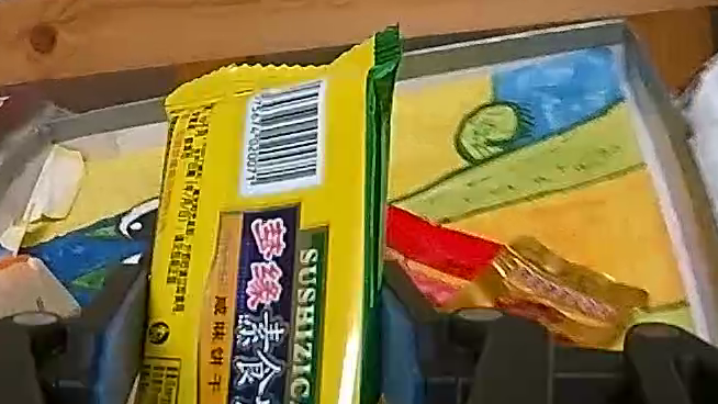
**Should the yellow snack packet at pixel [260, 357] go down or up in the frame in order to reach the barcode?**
Up

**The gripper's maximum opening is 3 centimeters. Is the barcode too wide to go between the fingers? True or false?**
False

